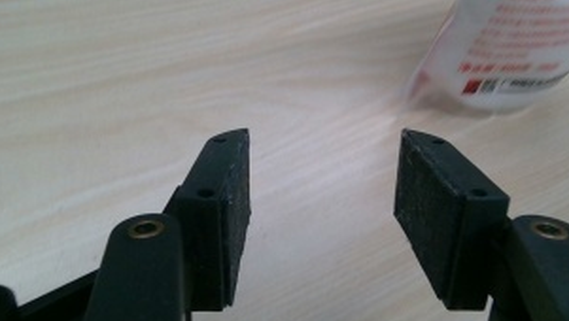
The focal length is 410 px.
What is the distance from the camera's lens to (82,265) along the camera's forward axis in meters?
0.154

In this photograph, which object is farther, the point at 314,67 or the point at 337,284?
the point at 314,67

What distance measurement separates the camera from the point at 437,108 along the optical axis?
219mm

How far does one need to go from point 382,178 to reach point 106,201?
0.398ft

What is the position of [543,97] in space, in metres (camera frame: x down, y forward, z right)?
(-0.038, 0.240, 0.156)

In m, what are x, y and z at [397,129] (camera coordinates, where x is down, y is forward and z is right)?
(-0.016, 0.211, 0.059)

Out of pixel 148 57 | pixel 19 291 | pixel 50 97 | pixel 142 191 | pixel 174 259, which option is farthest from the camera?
pixel 148 57

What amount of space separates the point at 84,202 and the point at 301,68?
12.8 cm

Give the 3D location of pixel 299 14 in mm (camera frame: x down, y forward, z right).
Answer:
(-91, 256, 10)

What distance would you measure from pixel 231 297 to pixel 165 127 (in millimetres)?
125

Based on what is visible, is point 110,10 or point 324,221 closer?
point 324,221

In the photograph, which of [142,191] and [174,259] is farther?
[142,191]

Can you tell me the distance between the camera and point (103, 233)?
0.162 meters

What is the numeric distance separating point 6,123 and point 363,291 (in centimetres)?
17.1

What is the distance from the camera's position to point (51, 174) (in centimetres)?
17.4

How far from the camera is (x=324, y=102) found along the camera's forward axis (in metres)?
0.215

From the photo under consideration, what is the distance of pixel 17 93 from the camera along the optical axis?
0.196 meters

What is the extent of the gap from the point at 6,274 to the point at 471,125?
0.727 ft

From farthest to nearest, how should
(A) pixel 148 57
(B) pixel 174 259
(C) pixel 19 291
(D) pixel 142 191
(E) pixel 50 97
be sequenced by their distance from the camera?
(A) pixel 148 57 > (E) pixel 50 97 > (D) pixel 142 191 > (C) pixel 19 291 > (B) pixel 174 259

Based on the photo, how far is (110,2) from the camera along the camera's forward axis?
241 mm

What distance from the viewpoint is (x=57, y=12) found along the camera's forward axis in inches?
9.08

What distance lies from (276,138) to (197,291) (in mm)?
121

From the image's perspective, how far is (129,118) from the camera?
7.69 inches
